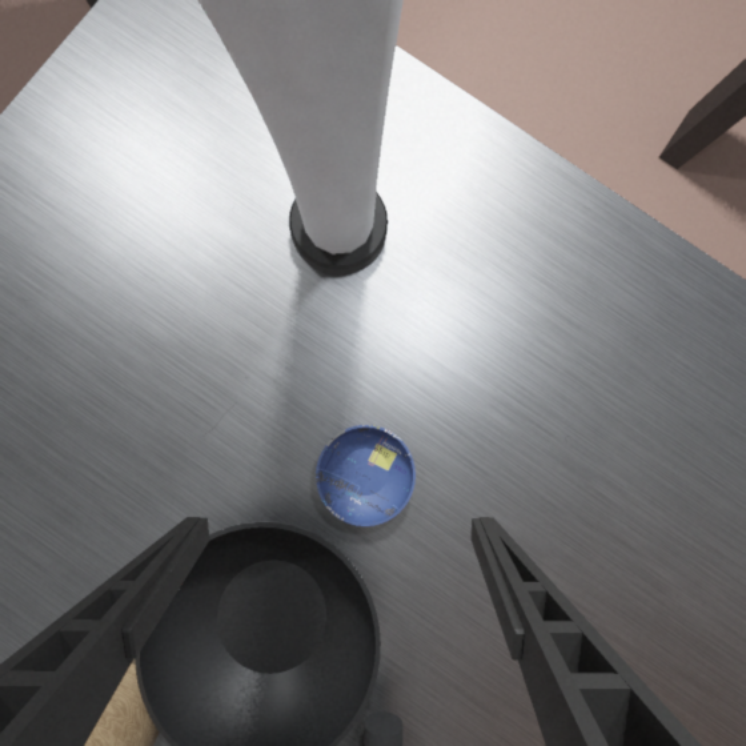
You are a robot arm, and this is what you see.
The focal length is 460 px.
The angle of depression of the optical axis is 84 deg.
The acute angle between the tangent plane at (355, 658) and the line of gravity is 38 deg.
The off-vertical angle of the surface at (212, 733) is 29 deg.
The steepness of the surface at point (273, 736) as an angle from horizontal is 55 deg.
